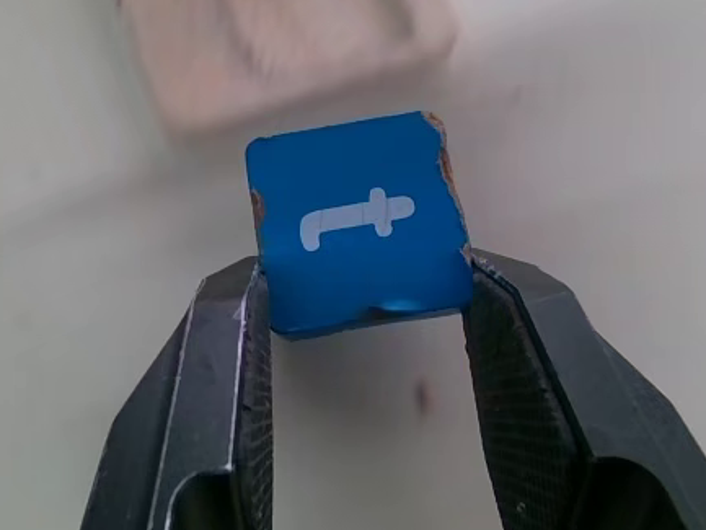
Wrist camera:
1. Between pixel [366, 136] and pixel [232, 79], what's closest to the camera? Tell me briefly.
Closer: pixel [366, 136]
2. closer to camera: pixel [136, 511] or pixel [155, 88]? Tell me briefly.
Pixel [136, 511] is closest.
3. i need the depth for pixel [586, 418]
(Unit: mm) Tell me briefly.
About 63 mm.
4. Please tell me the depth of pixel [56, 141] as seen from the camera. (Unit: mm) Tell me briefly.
Estimated at 118 mm.
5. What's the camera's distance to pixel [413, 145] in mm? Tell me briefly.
101 mm or so.
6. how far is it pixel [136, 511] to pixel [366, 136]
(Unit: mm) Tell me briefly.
Looks like 65 mm.
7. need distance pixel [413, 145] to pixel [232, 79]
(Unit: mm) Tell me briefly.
Just about 42 mm.
